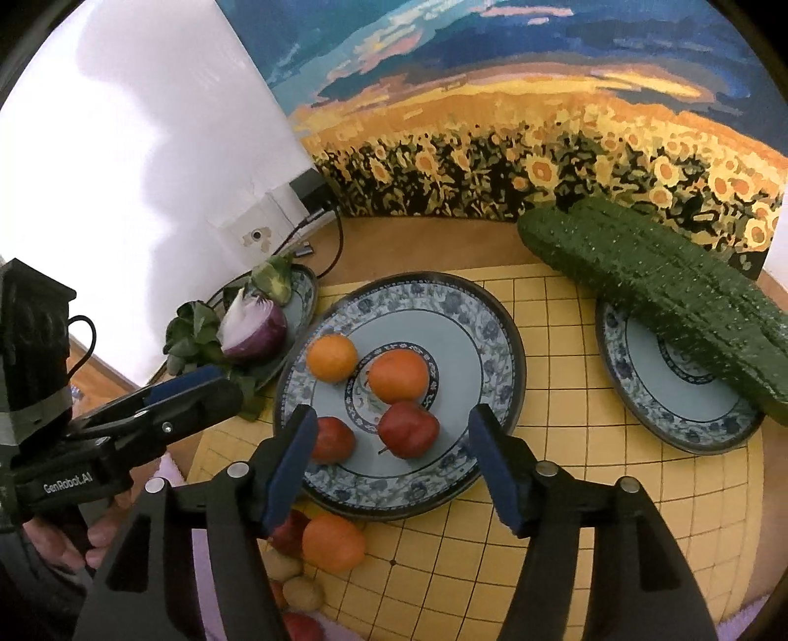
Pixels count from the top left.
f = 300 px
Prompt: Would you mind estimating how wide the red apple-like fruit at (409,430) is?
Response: Around 3.0 centimeters.

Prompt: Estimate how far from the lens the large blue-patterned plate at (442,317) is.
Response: Around 21.2 centimeters.

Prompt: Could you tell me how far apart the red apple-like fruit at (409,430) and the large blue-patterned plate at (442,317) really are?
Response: Around 9.3 centimeters.

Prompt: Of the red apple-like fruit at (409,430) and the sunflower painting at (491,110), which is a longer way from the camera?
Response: The sunflower painting.

